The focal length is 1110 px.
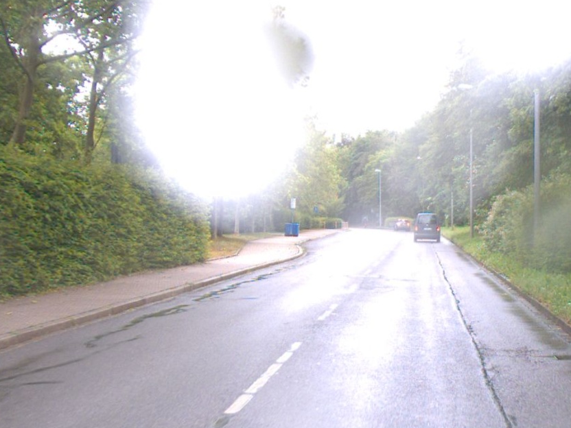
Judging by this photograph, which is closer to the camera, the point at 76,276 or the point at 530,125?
the point at 76,276

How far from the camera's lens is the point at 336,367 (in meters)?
11.3

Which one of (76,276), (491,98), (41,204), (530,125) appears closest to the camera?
(41,204)

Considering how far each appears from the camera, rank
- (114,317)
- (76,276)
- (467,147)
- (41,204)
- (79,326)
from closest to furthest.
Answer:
(79,326) → (114,317) → (41,204) → (76,276) → (467,147)

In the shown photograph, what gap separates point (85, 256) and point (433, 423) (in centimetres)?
1628

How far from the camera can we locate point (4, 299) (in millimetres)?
19515

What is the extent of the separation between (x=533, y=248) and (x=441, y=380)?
17065 millimetres

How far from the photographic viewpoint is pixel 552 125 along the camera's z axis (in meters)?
29.2

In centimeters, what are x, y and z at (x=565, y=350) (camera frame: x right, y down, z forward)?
(329, 155, 1277)

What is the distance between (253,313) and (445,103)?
55330 millimetres

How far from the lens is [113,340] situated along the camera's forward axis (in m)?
14.6

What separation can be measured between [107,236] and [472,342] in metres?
13.4

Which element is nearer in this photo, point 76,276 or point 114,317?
point 114,317

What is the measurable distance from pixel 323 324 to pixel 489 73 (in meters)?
45.2

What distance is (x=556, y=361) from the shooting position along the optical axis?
11651mm

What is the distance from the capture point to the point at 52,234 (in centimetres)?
2159

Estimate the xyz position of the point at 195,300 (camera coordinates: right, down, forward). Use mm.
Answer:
(-1693, 1559, 21451)

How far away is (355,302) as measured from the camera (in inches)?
773

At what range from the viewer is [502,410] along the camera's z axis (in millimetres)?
8777

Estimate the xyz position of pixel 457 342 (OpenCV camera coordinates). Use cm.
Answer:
(211, 151, 1352)

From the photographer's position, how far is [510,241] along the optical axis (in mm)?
33185

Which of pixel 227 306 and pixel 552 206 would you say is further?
pixel 552 206

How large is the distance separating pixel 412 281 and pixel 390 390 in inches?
654
